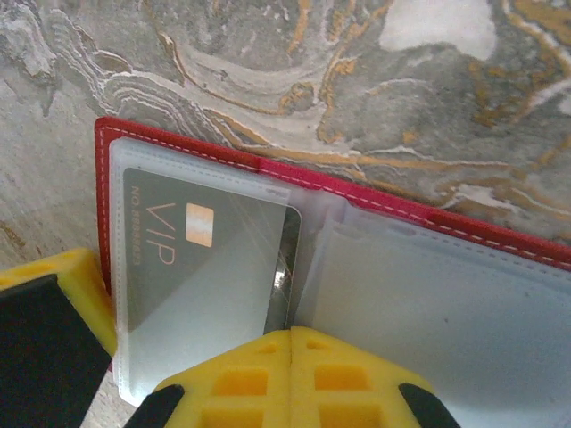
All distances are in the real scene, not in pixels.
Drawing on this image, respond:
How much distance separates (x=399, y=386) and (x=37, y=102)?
0.496 ft

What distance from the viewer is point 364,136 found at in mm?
79

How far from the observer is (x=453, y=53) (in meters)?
0.067

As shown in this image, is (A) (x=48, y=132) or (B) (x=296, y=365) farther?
(A) (x=48, y=132)

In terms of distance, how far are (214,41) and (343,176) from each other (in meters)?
0.049

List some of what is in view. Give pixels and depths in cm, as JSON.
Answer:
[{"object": "wallet", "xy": [428, 210], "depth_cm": 7.6}, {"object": "card", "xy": [205, 259], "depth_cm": 10.4}]

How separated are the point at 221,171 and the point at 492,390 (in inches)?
3.33

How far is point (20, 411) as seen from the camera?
8.9 cm

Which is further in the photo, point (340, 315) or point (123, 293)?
point (123, 293)

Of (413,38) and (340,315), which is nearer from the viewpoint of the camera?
(413,38)

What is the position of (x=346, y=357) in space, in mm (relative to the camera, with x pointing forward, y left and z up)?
(74, -13, -30)

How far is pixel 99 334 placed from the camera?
0.365 feet

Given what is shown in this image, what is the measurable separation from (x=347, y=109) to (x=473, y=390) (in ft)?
0.235

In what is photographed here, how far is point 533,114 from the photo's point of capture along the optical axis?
64mm

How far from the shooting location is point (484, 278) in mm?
73

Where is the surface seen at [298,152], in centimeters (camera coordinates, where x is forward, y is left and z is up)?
(8.7, -0.3, 1.5)

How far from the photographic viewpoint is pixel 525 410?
7.7 centimetres

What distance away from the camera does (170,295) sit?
0.375 ft
